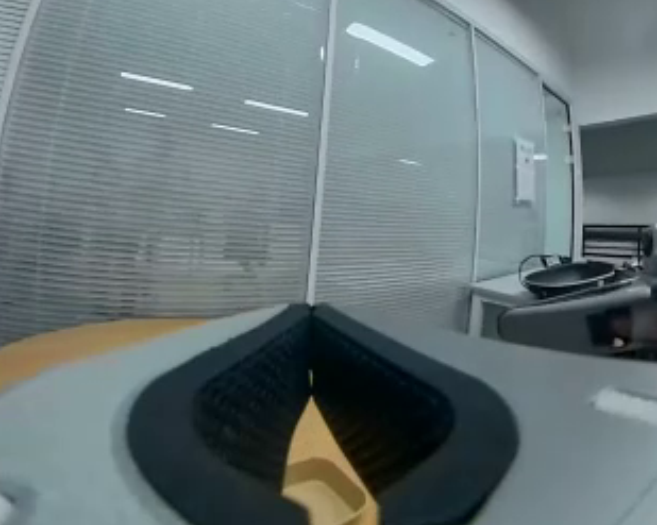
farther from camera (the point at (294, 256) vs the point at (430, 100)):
The point at (430, 100).
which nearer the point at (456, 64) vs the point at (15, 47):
The point at (15, 47).
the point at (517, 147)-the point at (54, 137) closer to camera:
The point at (54, 137).
